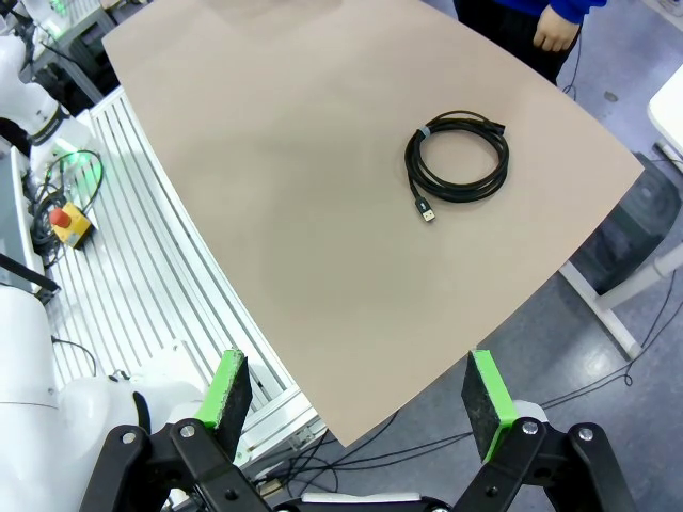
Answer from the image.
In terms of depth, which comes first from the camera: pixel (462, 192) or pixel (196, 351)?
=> Pixel (462, 192) is in front.
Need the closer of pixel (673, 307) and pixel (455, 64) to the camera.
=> The closer one is pixel (455, 64).
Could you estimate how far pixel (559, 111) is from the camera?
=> Roughly 0.511 m from the viewpoint.
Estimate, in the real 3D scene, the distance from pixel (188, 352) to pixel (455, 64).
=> Roughly 0.664 m in a straight line.
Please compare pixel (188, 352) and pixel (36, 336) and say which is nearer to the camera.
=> Pixel (36, 336) is closer.
